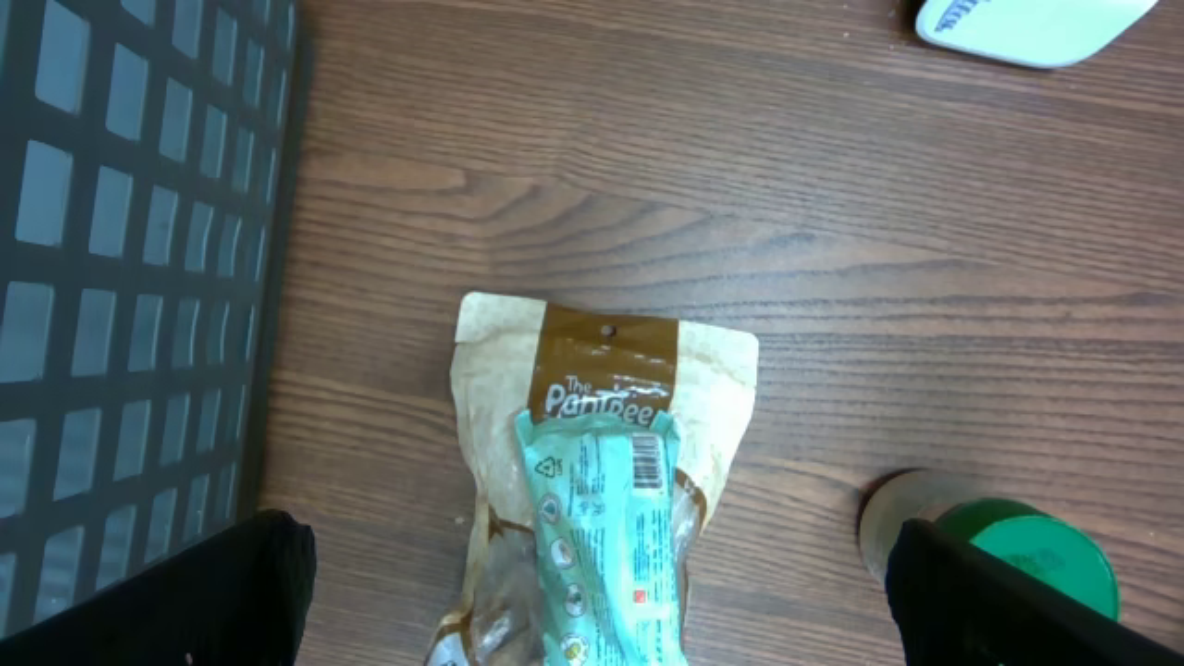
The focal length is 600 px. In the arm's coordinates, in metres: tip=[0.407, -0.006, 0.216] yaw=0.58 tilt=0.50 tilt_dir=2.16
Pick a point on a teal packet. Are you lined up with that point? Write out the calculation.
Teal packet: at (598, 459)
Going straight down, the gripper lands at: (594, 424)
Gap right in the picture ≈ 0.002 m
Gap up in the picture ≈ -0.015 m
Picture right, in the arm's axes = (cos(yaw), sin(yaw)) = (cos(0.58), sin(0.58)) = (0.836, 0.548)
Picture up, in the arm's axes = (-sin(yaw), cos(yaw)) = (-0.548, 0.836)
Move = gap right × picture right + gap up × picture up = 0.002 × (0.836, 0.548) + (-0.015) × (-0.548, 0.836) = (0.010, -0.011) m
Target = tip + move = (0.407, -0.006) + (0.010, -0.011) = (0.417, -0.017) m
Length of the move = √(0.010² + (-0.011)²) = 0.015 m
Lined up (within 0.02 m)? 0.015 < 0.02, so yes
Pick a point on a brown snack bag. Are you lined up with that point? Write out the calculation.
Brown snack bag: at (557, 361)
Going straight down, the gripper lands at: (594, 424)
Gap right in the picture ≈ -0.017 m
Gap up in the picture ≈ 0.028 m
Picture right, in the arm's axes = (cos(yaw), sin(yaw)) = (cos(0.58), sin(0.58)) = (0.836, 0.548)
Picture up, in the arm's axes = (-sin(yaw), cos(yaw)) = (-0.548, 0.836)
Move = gap right × picture right + gap up × picture up = -0.017 × (0.836, 0.548) + 0.028 × (-0.548, 0.836) = (-0.030, 0.014) m
Target = tip + move = (0.407, -0.006) + (-0.030, 0.014) = (0.377, 0.008) m
Length of the move = √((-0.030)² + 0.014²) = 0.033 m
Lined up (within 0.02 m)? 0.033 ≥ 0.02, so no
